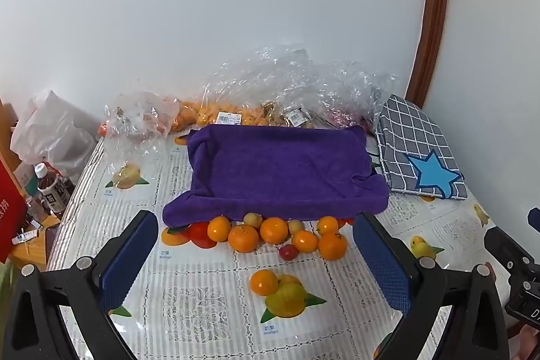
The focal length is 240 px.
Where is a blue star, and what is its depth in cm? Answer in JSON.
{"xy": [432, 174], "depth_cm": 41.9}
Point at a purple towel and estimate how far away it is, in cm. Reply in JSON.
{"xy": [286, 172], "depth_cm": 43.7}
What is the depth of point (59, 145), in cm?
42.5
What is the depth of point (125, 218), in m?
0.323
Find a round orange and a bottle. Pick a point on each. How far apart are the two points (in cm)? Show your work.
Round orange: at (274, 229), depth ≈ 30.8 cm
Bottle: at (59, 196), depth ≈ 36.5 cm
Gap in the image plane ≈ 44.8 cm
Depth gap = 36.5 - 30.8 = 5.7 cm
Total distance = √(gap in the image plane² + depth gap²) = √(44.8² + 5.7²) = 45.2 cm
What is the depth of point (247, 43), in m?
0.555
